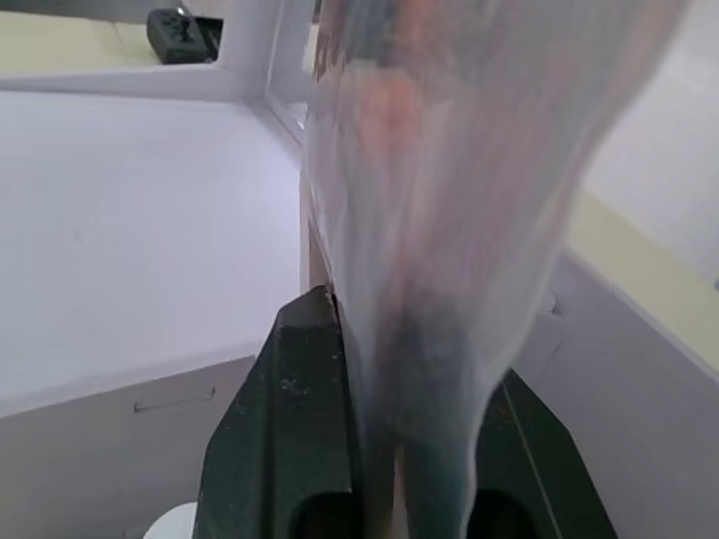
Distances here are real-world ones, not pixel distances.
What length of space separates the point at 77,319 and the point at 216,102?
5.38 inches

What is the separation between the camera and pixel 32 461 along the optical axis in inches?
5.06

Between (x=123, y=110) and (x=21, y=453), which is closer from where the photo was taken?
(x=21, y=453)

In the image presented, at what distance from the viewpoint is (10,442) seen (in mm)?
122

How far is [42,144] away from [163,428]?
0.368 ft

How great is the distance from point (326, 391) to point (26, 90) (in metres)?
0.210

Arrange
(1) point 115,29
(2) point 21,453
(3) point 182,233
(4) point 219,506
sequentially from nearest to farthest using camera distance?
(4) point 219,506 → (2) point 21,453 → (3) point 182,233 → (1) point 115,29

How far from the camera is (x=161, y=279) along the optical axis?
159mm

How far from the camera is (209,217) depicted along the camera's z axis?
187mm

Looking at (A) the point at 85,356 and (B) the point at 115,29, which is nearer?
(A) the point at 85,356

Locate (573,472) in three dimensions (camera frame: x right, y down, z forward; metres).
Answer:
(0.022, 0.021, 0.067)

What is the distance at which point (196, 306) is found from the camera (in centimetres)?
15.3

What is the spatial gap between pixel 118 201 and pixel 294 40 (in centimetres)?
12.2

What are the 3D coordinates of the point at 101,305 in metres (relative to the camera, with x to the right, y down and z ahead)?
(-0.062, 0.009, 0.147)

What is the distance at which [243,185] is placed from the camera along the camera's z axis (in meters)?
0.207

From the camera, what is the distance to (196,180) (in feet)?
0.666

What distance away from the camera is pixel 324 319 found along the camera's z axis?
77 mm
